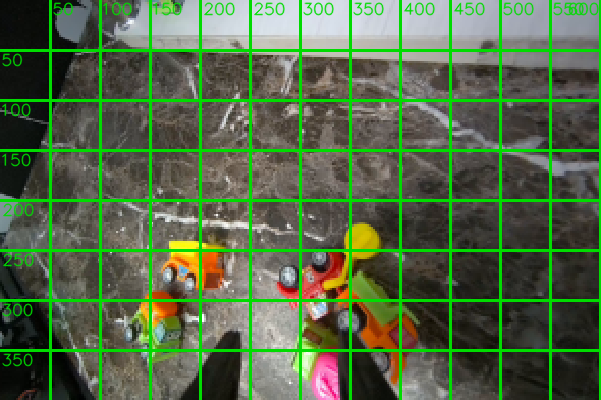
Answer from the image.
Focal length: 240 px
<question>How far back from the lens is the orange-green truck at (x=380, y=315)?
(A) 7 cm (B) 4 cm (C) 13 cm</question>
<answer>C</answer>
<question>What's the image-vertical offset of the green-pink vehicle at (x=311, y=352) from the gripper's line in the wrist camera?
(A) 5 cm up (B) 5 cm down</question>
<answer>B</answer>
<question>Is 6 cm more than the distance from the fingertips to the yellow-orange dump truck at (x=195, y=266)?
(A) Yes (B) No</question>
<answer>B</answer>
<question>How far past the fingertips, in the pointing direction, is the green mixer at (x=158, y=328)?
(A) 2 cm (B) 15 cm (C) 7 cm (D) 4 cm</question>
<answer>C</answer>
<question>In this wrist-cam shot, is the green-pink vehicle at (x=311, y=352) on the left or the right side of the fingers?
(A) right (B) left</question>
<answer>A</answer>
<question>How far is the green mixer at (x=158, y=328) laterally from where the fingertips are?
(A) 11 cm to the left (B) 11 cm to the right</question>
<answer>A</answer>
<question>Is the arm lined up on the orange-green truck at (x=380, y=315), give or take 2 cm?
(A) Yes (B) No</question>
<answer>B</answer>
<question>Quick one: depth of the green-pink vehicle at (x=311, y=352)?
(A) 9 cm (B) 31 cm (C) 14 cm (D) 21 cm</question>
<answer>C</answer>
